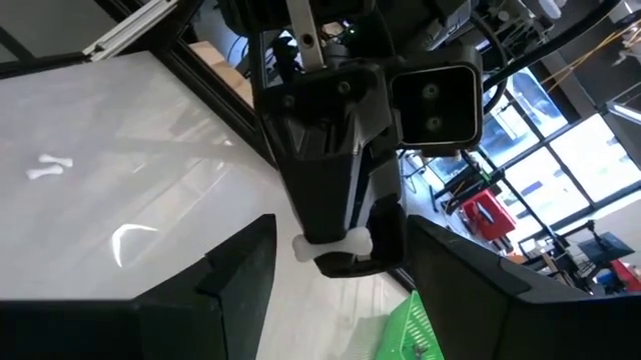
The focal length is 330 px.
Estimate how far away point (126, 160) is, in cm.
35.2
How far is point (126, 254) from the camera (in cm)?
29.3
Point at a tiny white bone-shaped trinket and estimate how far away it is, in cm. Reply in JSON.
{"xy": [339, 246], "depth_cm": 10.3}
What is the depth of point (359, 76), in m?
0.136
